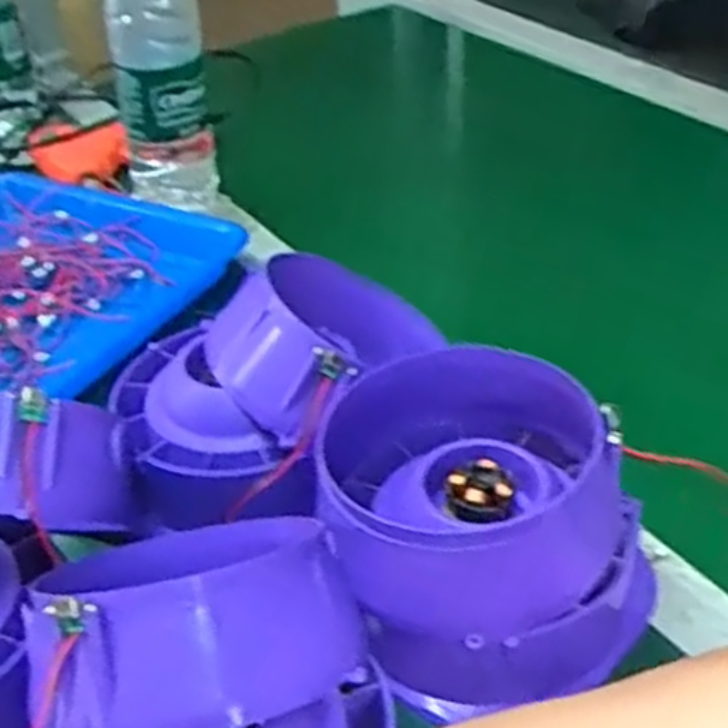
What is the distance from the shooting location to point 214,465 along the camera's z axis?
1.546 ft

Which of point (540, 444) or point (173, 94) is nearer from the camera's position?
point (540, 444)

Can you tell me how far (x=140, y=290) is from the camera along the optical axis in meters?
0.689

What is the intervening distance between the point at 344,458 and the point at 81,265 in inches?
13.05

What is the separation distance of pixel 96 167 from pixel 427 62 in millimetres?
536

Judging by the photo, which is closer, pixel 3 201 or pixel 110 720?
pixel 110 720

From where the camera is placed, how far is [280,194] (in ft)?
3.333

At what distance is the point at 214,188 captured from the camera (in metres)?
0.769

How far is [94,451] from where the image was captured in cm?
41.9

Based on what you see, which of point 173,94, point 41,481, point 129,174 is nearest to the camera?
point 41,481

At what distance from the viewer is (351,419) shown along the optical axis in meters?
0.440

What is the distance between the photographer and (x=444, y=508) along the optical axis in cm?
42.6

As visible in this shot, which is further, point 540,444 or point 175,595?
point 540,444

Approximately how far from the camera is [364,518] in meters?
0.392

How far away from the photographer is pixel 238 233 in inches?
26.59

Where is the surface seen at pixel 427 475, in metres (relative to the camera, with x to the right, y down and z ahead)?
(0.027, 0.048, 0.430)

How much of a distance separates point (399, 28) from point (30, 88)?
1.395 ft

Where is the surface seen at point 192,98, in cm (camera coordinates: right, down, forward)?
(-12.0, -18.5, 70.6)

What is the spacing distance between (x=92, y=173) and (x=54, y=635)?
52.8cm

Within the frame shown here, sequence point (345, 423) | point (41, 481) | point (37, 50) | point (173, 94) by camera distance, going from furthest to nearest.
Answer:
point (37, 50)
point (173, 94)
point (345, 423)
point (41, 481)

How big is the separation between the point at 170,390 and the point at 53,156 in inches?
14.14

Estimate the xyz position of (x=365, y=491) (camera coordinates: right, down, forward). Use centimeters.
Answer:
(0.1, 5.8, 45.8)

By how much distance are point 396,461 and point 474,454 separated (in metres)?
0.046
